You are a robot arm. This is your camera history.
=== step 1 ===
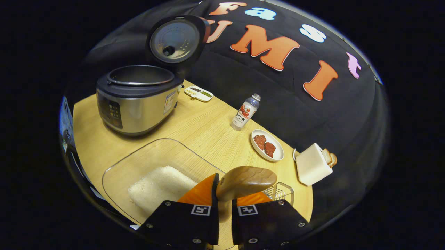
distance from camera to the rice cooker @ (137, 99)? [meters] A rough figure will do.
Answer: Estimated at 0.16 m.
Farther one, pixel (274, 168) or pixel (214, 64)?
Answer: Pixel (214, 64), by depth.
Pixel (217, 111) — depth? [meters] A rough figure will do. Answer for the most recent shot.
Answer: It's about 0.58 m away.
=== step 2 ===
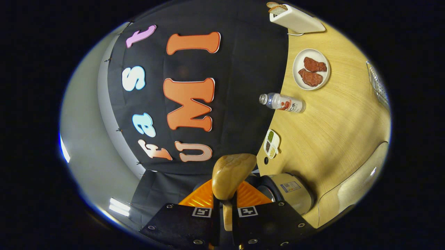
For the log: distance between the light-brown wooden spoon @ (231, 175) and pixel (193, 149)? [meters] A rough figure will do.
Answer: Roughly 0.78 m in a straight line.
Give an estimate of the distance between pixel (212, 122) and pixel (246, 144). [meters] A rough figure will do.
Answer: 0.31 m
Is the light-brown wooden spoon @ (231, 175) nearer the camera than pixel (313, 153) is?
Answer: yes
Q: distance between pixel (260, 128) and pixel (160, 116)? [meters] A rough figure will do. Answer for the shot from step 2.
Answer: My estimate is 0.68 m.
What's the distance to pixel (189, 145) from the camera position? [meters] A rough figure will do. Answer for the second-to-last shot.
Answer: Estimated at 0.32 m.
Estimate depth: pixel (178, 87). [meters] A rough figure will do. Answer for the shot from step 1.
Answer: It's 0.28 m away.
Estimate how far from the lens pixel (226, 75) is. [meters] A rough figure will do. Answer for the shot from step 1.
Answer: 0.66 m from the camera.
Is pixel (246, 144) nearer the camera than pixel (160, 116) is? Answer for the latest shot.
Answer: no
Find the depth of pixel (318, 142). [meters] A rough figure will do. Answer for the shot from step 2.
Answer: 0.27 m from the camera.
